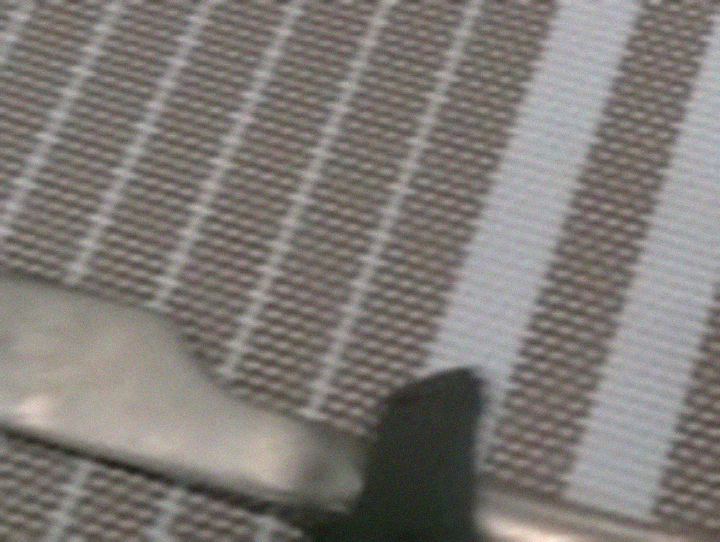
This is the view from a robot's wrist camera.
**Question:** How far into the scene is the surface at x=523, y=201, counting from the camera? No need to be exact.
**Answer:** 155 millimetres

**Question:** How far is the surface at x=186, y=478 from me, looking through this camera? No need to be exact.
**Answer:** 146 millimetres

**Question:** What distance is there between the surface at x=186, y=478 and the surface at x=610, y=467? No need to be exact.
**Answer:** 55 millimetres

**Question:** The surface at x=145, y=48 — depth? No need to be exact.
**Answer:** 174 millimetres

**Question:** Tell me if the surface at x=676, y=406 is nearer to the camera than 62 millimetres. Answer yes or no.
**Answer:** no

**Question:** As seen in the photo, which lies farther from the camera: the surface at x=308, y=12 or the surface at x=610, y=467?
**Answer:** the surface at x=308, y=12

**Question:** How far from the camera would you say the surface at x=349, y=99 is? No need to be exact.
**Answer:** 166 millimetres

